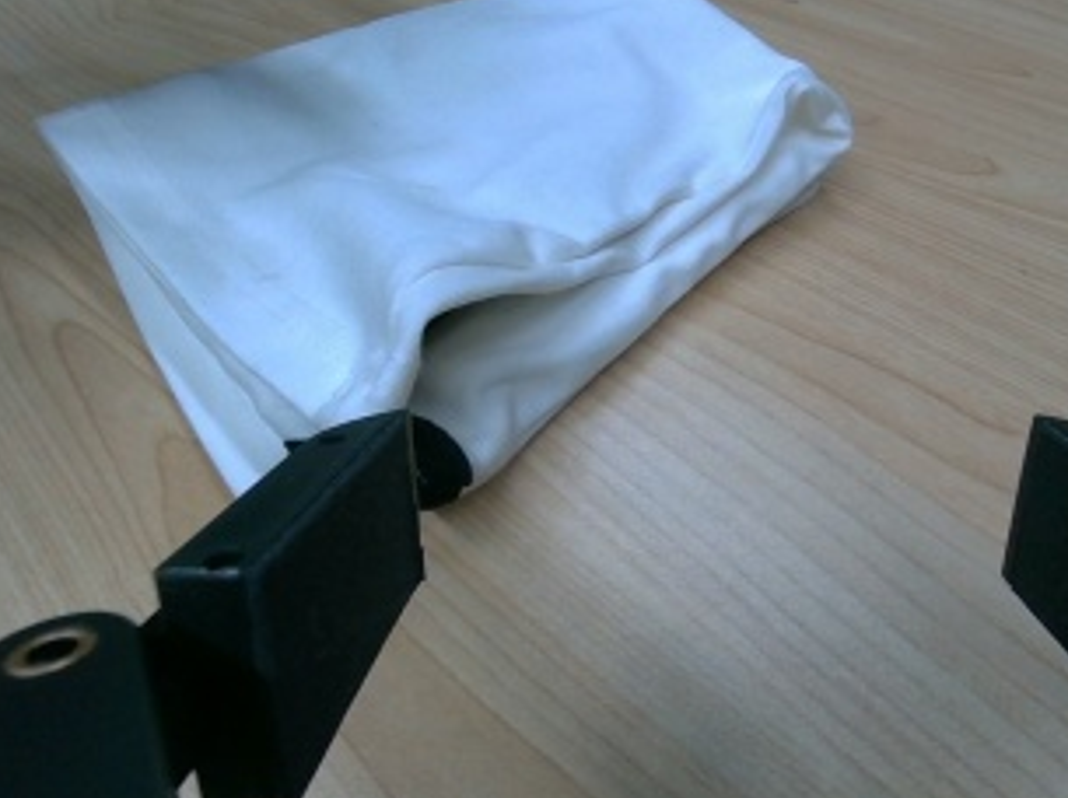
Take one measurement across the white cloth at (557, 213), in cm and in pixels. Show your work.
True size ~ 19.5 cm
Edges: (146, 329), (847, 132)
Size in pixels = sqrt((847 - 146)**2 + (329 - 132)**2) = 728 px
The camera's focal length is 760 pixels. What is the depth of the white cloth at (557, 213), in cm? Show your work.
Depth = focal length * true size / size in pixels = 760 * 19.5 / 728 = 20.4 cm
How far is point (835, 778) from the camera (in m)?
0.127
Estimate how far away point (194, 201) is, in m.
0.200
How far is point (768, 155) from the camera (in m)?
0.205
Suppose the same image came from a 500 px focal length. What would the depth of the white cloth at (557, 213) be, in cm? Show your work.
Depth = focal length * true size / size in pixels = 500 * 19.5 / 728 = 13.4 cm
